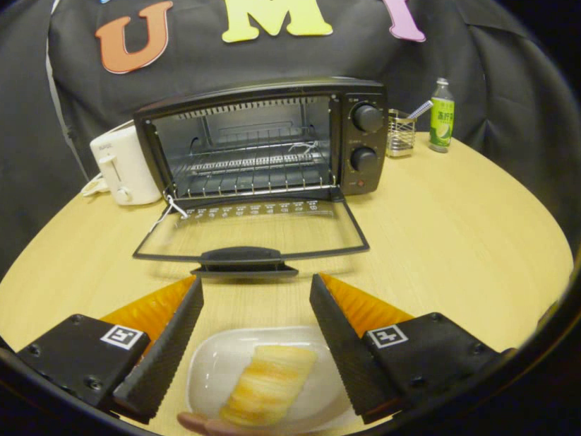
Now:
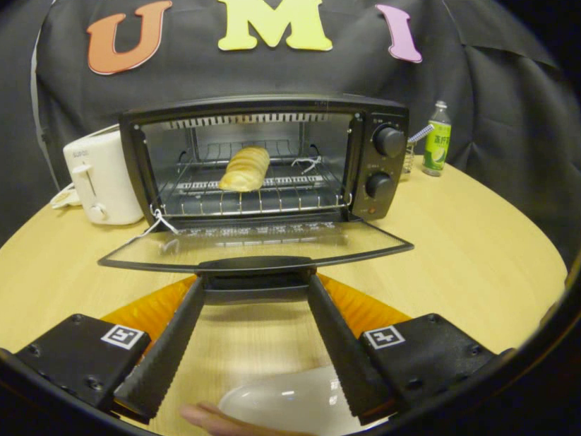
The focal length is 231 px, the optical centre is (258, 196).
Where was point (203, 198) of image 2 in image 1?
[213, 178]
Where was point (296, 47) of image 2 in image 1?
[298, 34]
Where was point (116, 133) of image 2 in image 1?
[132, 128]
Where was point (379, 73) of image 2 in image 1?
[383, 53]
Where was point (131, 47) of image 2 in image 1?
[141, 47]
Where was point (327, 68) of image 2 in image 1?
[331, 52]
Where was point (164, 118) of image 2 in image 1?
[170, 112]
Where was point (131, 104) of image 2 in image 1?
[148, 98]
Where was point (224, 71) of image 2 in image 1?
[231, 61]
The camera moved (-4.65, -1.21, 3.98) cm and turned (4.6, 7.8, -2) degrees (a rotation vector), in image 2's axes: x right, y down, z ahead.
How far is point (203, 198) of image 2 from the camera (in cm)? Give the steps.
Same point in image 1: (213, 178)
Lens distortion: small
With the camera's turn undone = (213, 178) rotated by (-4.6, -7.8, 2) degrees = (180, 194)
Disparity in x = 180 - 203 = -23 px
Pixels from centre = 180 - 258 = -78 px
Depth = (focal length × move right - pixels from centre × move ahead) / disparity = (231 × (-4.65) - (-78) × 3.98) / (-23) = (-1074.15 - (-310.44)) / (-23) = -763.71 / (-23) = 33.2 cm
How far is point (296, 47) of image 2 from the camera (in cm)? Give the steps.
Same point in image 1: (298, 34)
Lens distortion: too large to triangulate
Depth by eye ≈ 52.1 cm
